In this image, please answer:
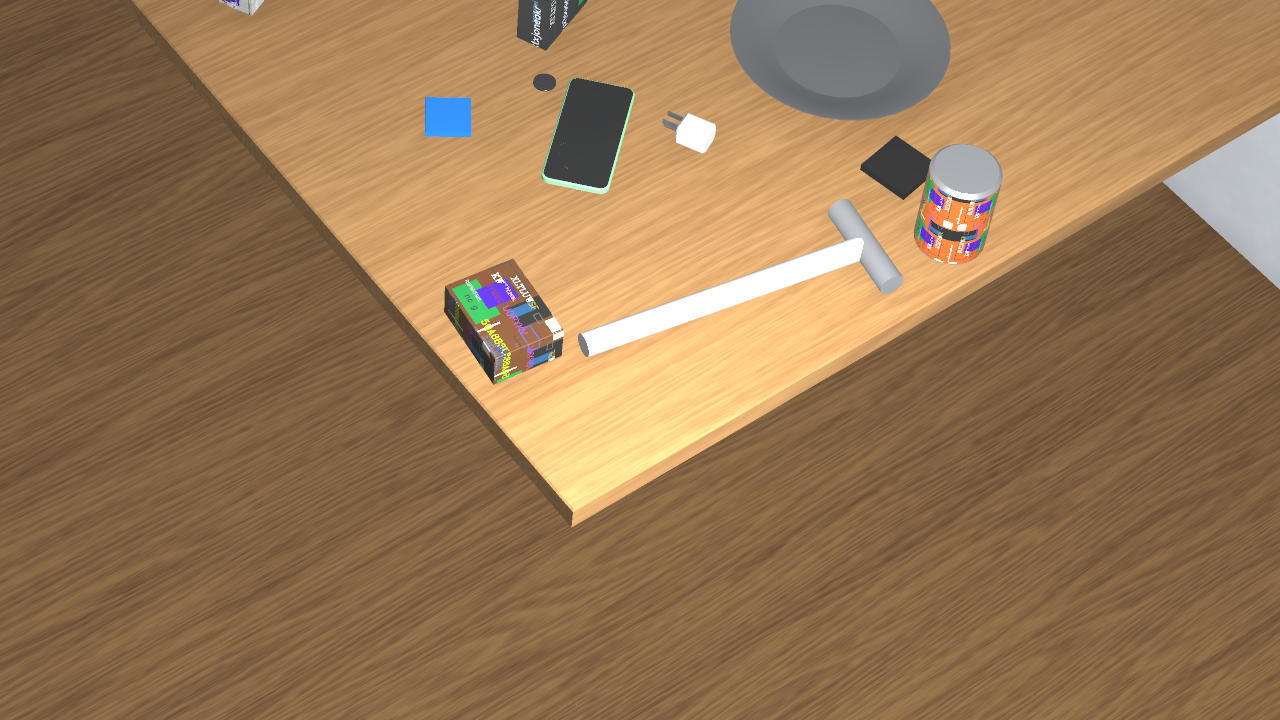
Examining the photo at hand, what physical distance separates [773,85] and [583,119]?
209 millimetres

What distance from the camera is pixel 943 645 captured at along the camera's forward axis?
3.593 m

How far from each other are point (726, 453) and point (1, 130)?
3.876ft

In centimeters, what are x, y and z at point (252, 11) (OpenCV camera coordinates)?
(-41.5, -37.3, 292.5)

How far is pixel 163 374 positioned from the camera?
376.3 centimetres

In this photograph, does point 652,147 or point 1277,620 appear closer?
point 652,147

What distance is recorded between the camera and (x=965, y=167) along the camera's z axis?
272.8 centimetres

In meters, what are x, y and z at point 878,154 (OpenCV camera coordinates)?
(0.250, -0.216, 2.866)

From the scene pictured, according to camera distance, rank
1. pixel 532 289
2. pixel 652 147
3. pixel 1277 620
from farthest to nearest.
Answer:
pixel 1277 620
pixel 652 147
pixel 532 289

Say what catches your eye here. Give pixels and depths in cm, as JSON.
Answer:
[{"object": "phone", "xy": [588, 135], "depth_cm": 285.2}, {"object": "plate", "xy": [842, 53], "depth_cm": 295.7}]

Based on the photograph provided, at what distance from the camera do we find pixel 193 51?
9.489ft

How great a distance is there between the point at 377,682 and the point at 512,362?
968 mm

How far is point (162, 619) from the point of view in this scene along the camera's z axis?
3527 millimetres

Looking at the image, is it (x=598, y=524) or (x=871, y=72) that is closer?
(x=871, y=72)

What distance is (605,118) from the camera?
286.8 centimetres

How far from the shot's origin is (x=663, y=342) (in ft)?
8.874

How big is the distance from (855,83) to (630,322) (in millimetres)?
432

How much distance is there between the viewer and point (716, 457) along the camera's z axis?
3.749 meters
